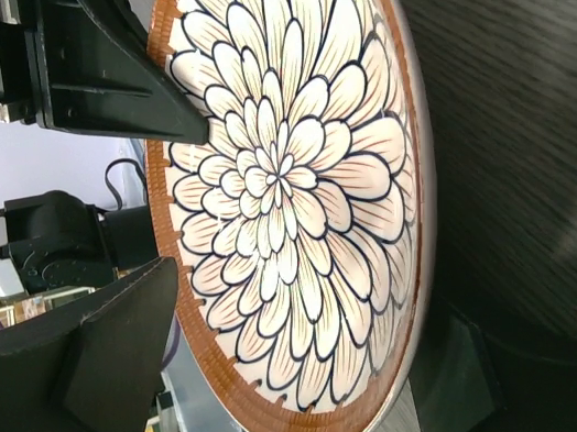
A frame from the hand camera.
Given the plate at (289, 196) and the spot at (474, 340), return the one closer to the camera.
spot at (474, 340)
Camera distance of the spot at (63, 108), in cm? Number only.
22.5
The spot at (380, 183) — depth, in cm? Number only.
13.9
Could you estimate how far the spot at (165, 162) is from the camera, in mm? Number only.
251
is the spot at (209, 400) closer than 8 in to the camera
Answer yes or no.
no
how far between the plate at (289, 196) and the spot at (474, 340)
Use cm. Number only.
11.1
